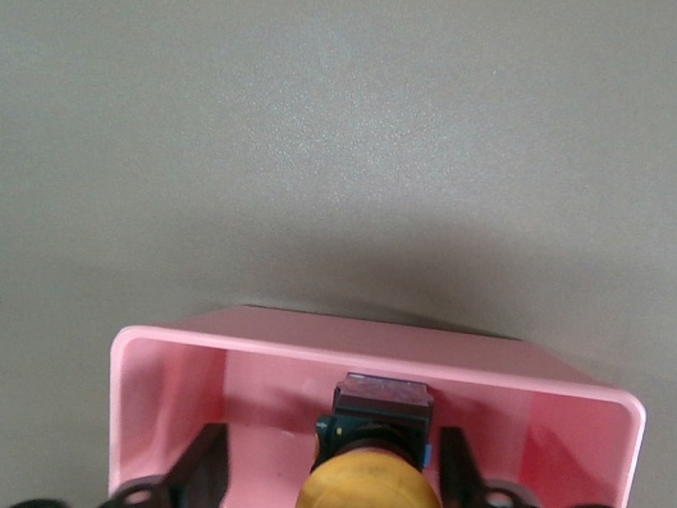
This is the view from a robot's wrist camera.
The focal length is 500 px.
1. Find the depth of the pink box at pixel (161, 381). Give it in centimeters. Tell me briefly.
15.8 centimeters or so.
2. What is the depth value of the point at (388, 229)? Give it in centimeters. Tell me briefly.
Somewhere near 19.6 centimeters.
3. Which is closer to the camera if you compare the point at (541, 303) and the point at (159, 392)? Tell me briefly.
That would be the point at (159, 392).
